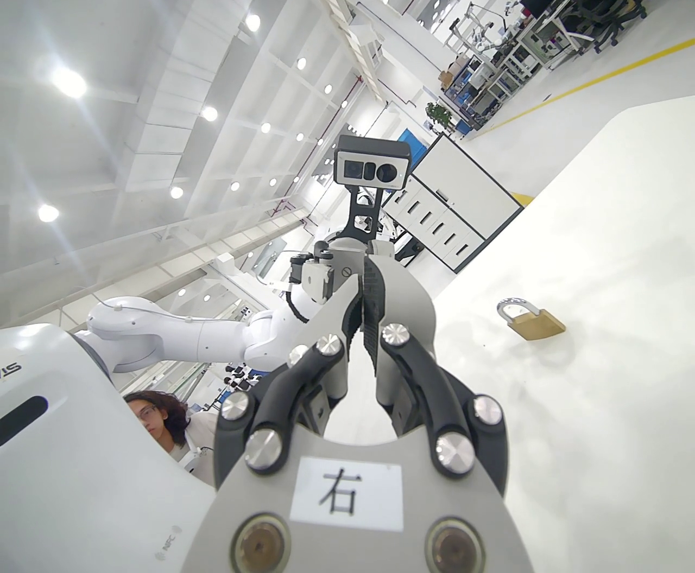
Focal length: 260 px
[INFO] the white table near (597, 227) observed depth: 29.8cm
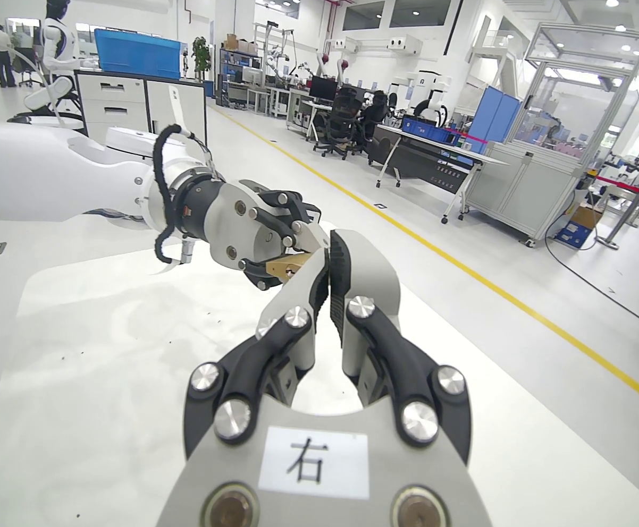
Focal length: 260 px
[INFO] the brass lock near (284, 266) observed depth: 18.5cm
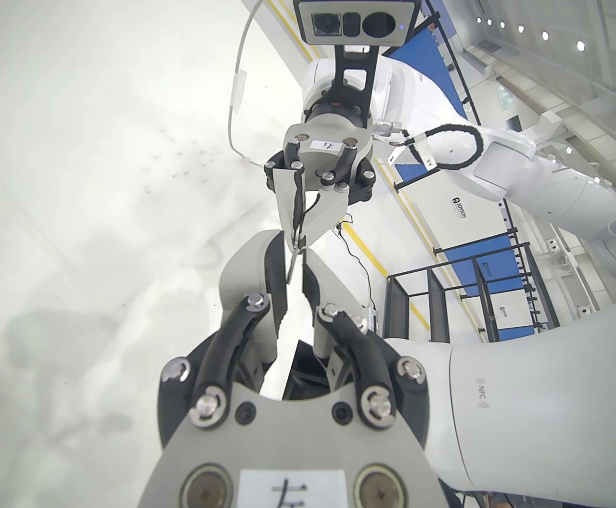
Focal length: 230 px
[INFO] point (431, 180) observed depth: 329.5cm
